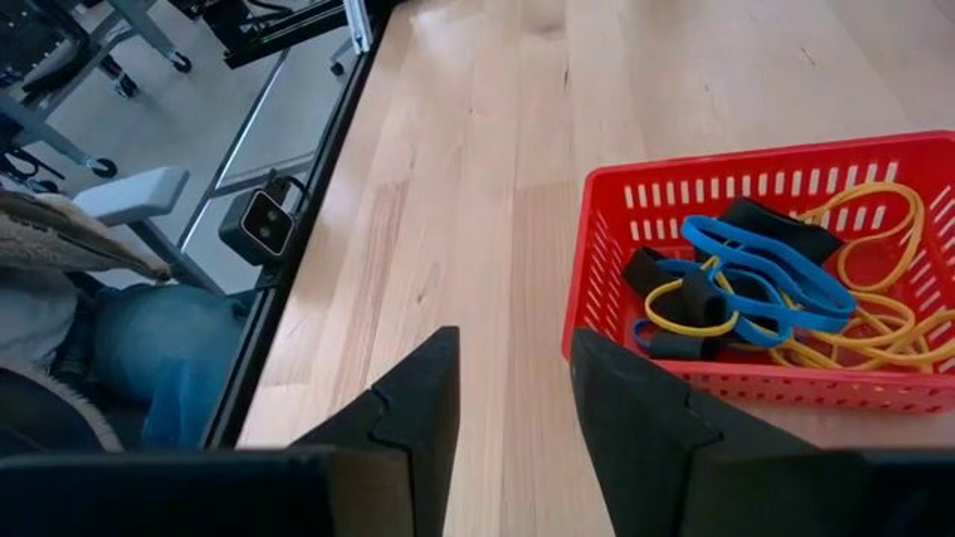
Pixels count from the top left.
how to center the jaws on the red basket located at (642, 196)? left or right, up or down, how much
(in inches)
right 3.1 in, up 0.0 in
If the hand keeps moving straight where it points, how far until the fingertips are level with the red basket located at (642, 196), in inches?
approx. 6.3 in
